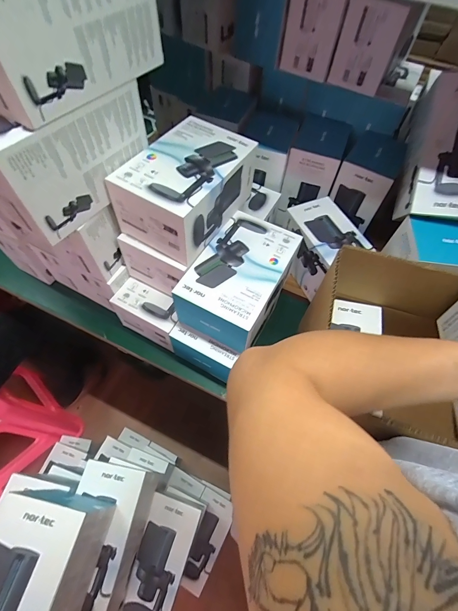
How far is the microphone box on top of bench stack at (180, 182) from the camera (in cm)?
54.2
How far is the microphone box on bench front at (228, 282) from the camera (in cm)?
58.6
